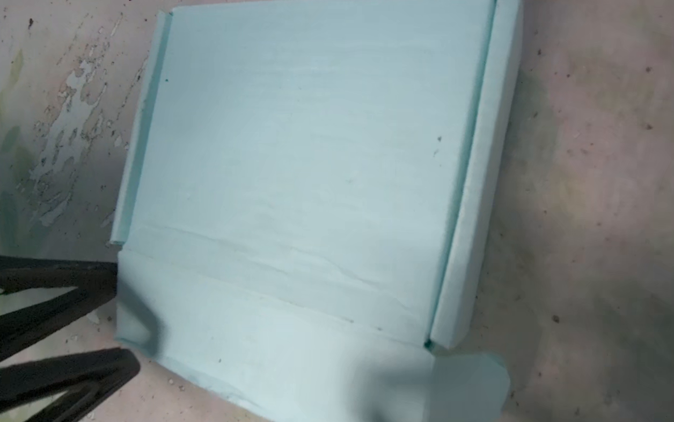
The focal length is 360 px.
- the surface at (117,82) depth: 276 mm
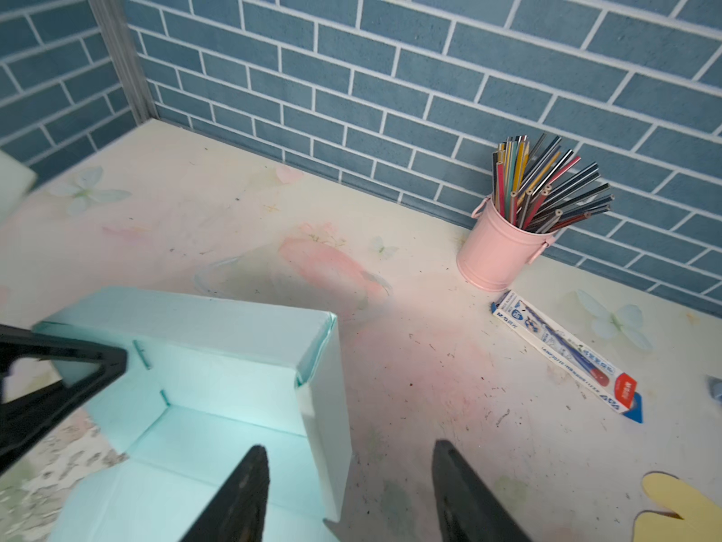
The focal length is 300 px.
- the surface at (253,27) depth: 486 mm
